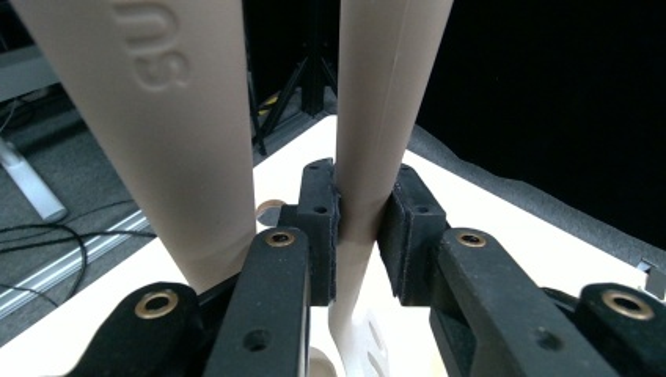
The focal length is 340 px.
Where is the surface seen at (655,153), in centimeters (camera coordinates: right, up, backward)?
(103.3, 11.4, -108.4)

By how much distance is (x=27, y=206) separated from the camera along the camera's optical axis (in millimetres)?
1219

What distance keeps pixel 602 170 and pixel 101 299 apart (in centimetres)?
148.2

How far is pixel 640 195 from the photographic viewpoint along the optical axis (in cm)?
119.0

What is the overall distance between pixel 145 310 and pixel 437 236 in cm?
6.4

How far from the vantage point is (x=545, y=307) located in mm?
56

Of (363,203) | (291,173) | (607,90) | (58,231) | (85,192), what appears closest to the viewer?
(363,203)

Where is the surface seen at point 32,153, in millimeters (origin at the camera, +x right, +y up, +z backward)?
(-1245, 147, -1401)

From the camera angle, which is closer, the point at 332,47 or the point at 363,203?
the point at 363,203

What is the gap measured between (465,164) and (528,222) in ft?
3.40

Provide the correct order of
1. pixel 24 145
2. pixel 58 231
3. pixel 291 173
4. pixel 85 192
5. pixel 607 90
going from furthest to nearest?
pixel 24 145 → pixel 85 192 → pixel 58 231 → pixel 607 90 → pixel 291 173

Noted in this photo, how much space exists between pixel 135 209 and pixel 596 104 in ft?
5.28

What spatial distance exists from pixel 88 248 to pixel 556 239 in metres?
1.31

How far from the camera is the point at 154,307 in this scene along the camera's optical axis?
61 millimetres

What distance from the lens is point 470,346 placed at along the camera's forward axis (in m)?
0.07

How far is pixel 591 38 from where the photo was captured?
0.98 m

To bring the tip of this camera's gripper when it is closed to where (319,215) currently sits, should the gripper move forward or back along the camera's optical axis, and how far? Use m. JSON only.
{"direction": "back", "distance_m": 0.029}

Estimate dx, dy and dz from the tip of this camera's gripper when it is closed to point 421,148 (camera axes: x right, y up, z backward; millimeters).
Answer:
(388, 183, -1418)

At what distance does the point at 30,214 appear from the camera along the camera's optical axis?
3.938ft

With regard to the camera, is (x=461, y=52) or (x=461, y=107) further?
(x=461, y=107)

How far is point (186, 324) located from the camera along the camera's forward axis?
0.183 ft

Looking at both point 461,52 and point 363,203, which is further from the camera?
point 461,52

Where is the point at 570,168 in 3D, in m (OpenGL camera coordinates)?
(0.885, 0.074, -1.257)

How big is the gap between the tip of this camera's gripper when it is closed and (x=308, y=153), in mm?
473

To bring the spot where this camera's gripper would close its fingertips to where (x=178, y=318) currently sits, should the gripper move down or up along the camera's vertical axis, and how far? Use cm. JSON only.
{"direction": "down", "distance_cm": 2.0}

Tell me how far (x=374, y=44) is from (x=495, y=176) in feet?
5.11

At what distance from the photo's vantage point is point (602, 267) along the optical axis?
0.46 meters
